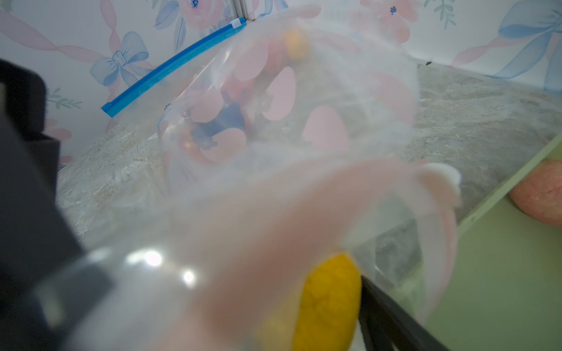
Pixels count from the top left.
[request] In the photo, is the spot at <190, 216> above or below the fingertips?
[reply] The spot at <190, 216> appears above the fingertips in the photo.
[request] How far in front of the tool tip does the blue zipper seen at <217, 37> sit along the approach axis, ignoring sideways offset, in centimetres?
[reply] Estimated 27.5 centimetres.
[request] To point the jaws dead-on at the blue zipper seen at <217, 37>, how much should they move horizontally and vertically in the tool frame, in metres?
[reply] The gripper should go 0.076 metres to the left and 0.128 metres up.
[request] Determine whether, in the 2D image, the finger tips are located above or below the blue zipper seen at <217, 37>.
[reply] In the 2D image, the finger tips are below the blue zipper seen at <217, 37>.
